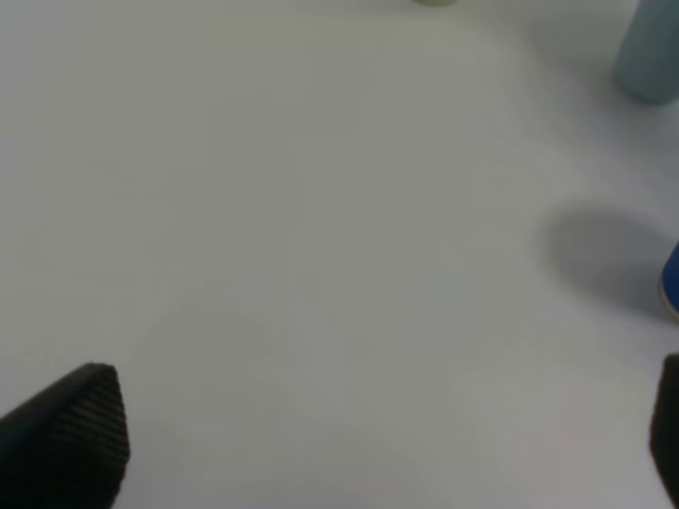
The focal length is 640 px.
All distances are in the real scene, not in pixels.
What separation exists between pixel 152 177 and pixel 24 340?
0.12 m

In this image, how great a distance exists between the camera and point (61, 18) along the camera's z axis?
48.2 centimetres

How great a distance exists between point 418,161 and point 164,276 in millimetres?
170

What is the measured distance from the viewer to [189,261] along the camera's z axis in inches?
13.99

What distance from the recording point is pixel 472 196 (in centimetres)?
39.1

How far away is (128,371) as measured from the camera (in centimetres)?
31.3

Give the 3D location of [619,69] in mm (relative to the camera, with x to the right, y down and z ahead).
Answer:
(184, -127, 438)

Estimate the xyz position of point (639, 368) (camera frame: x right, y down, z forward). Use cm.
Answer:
(14.8, 5.5, 32.7)

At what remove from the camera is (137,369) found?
1.031 ft

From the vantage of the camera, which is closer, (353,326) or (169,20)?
(353,326)

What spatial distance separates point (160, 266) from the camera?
1.156 ft

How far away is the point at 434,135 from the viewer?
42.0 cm

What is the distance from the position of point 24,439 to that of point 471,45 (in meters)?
0.45

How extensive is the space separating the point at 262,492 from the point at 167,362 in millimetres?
81

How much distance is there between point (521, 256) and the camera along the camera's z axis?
0.37 m

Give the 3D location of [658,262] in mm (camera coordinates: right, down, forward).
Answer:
(176, 2, 365)

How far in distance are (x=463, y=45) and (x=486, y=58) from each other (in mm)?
22

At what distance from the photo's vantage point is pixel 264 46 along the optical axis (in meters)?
0.47

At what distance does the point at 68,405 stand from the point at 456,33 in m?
0.45

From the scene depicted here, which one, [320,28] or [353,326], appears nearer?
[353,326]

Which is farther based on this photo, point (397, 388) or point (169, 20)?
point (169, 20)
